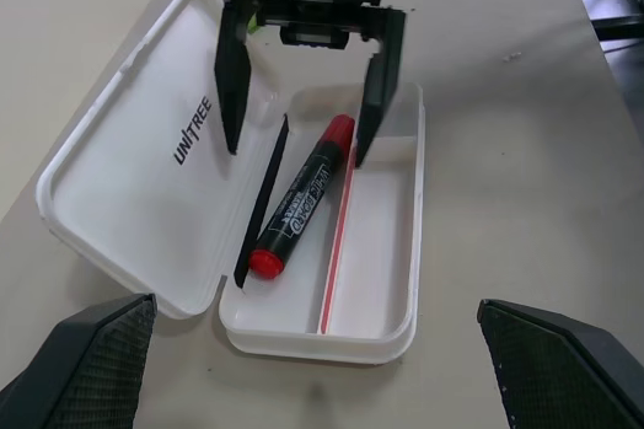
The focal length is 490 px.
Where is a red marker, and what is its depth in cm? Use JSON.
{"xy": [278, 241], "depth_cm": 23.7}
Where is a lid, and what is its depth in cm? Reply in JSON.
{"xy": [144, 189], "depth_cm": 21.2}
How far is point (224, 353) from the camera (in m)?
0.226
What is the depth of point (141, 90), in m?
0.223
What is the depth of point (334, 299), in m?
0.227
